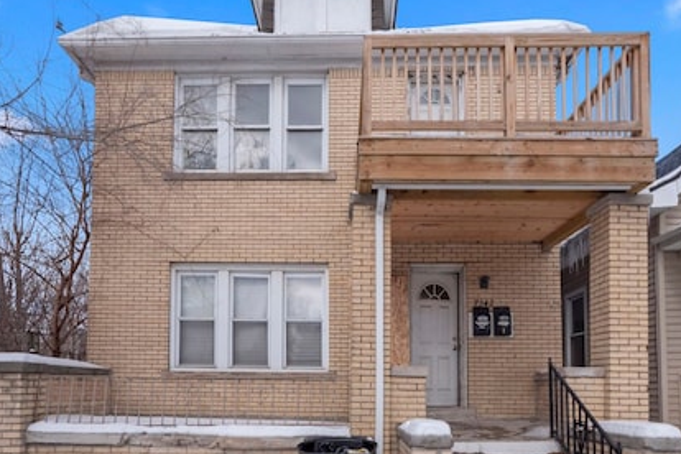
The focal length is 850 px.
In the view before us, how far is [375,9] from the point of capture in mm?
14228

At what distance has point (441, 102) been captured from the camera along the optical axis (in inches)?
315

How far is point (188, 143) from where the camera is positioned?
12230mm

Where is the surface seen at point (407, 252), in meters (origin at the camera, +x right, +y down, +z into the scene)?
(0.95, 0.36, 12.06)

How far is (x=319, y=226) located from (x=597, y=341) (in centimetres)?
430

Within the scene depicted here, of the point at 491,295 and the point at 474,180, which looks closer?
the point at 474,180

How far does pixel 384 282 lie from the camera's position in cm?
866

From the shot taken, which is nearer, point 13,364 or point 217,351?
point 13,364

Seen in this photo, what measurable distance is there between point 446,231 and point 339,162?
6.23ft

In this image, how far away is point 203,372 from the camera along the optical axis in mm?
11627

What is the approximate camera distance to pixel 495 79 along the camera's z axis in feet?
38.2

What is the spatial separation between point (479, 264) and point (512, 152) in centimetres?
399

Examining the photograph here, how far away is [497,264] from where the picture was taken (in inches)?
469

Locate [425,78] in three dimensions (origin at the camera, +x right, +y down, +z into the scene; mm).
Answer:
(1145, -2011, 11464)

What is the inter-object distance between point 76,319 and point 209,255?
5.51m

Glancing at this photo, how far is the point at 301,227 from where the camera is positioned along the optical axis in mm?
11764

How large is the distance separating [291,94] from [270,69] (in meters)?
0.48

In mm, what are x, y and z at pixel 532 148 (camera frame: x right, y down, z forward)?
(1847, -753, 8158)

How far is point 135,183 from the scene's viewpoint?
39.5ft

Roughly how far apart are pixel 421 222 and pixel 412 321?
2.28 metres

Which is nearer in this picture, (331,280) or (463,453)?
(463,453)
